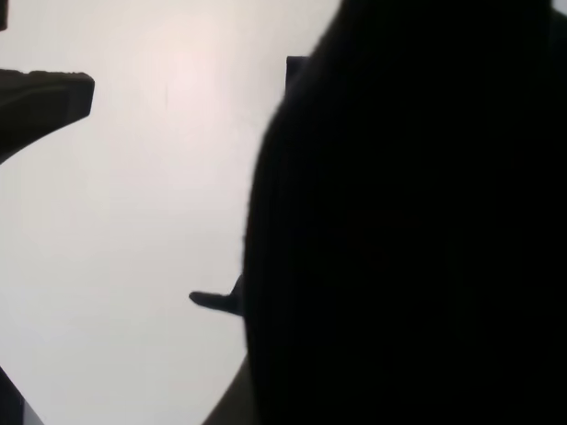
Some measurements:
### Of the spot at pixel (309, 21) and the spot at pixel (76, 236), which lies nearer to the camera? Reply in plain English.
I'd say the spot at pixel (309, 21).

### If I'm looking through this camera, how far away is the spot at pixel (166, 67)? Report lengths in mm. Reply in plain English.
Close to 359mm.

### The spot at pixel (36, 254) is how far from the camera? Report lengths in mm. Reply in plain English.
I'd say 468mm.

